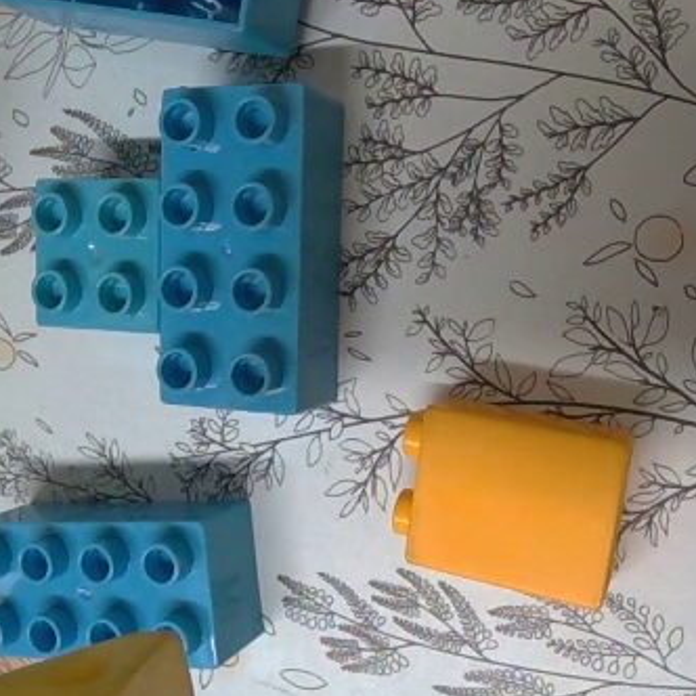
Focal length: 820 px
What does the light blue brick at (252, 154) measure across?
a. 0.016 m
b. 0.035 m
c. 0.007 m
b.
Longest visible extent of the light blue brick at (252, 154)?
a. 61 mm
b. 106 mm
a.
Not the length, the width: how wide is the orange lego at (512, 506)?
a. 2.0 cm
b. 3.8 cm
b.
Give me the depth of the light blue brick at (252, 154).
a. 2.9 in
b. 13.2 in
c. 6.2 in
c.
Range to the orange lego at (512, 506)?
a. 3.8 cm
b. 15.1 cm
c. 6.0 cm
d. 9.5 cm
b.
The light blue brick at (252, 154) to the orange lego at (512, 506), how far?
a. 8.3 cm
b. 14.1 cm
a.
